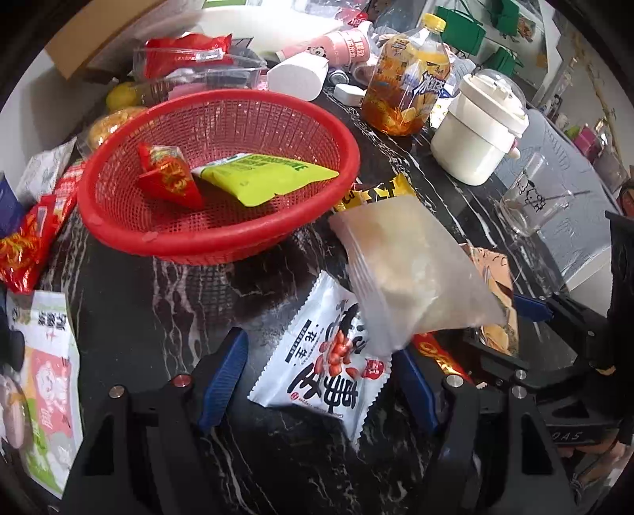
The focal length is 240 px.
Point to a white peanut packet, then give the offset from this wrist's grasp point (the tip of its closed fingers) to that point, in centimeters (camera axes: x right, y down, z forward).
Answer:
[321, 357], offset (0.3, 0.6, -2.4)

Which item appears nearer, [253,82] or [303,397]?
[303,397]

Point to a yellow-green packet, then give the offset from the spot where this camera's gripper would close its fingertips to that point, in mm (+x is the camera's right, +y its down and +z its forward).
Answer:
[258,178], offset (-27, -78, -21)

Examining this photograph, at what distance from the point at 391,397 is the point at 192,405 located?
0.10 meters

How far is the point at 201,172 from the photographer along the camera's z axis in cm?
14.4

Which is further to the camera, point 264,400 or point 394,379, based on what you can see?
point 394,379

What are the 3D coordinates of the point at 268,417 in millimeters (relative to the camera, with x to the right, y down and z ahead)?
(-24, 74, 103)

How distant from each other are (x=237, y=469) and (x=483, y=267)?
0.19m

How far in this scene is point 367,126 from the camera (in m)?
0.29

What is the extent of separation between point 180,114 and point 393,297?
0.21m

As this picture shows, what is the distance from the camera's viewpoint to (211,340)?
0.385 ft

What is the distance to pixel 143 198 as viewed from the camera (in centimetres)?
13.7

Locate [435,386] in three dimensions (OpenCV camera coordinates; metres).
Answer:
(0.043, 0.043, 0.072)

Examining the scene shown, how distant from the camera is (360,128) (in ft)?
0.93

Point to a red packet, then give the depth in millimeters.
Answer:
[169, 180], 126 millimeters

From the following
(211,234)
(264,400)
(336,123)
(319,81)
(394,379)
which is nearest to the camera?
(211,234)

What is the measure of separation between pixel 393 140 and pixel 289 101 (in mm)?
180

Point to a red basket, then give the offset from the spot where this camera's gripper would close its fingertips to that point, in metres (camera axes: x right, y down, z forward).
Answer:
[222, 242], offset (-0.033, -0.044, -0.048)

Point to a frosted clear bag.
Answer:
[404, 269]

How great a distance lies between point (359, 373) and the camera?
0.333 feet

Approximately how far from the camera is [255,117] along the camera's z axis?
179 millimetres

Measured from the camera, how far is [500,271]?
0.464ft
